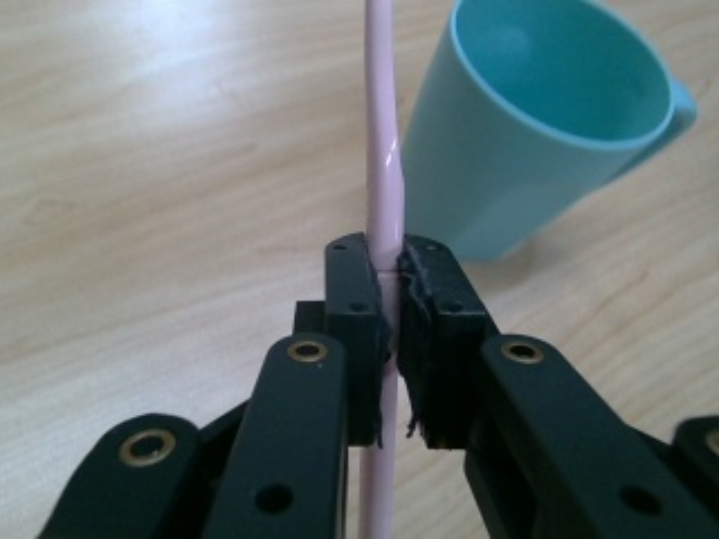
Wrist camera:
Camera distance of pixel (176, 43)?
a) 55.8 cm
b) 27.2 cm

b

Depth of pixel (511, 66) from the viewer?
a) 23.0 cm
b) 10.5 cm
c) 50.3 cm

a

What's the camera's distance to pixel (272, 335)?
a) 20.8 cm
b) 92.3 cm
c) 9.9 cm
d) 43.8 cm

a

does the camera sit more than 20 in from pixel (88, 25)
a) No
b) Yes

a

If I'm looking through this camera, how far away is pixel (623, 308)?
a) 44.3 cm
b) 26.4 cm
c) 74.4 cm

b

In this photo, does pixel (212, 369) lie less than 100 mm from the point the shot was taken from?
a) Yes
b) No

b

